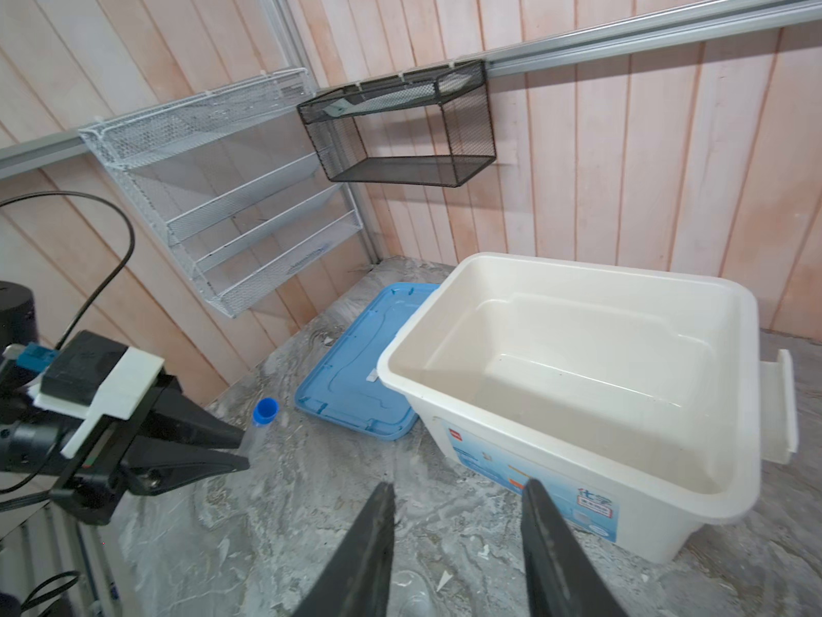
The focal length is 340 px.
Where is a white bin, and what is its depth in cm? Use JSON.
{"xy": [585, 378], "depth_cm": 49.6}
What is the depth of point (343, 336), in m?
0.694
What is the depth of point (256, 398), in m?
0.639
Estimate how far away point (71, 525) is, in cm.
52.2
